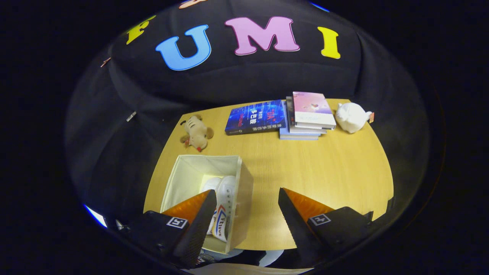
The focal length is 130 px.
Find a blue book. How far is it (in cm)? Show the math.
Pixel: (258, 117)
Opposite edges: (226, 123), (284, 113)
Span in the image = √((284 − 226)² + (123 − 113)²) = 59 px
True span ≈ 26.5 cm
Distance = focal length × true span ÷ span in the image = 130 × 26.5 ÷ 59 = 58.4 cm
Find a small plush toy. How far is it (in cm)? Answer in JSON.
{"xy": [201, 133], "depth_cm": 56.4}
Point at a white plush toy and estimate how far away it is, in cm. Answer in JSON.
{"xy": [352, 115], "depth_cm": 38.0}
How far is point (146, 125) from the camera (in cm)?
80.3
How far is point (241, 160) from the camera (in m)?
0.28
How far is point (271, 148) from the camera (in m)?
0.49
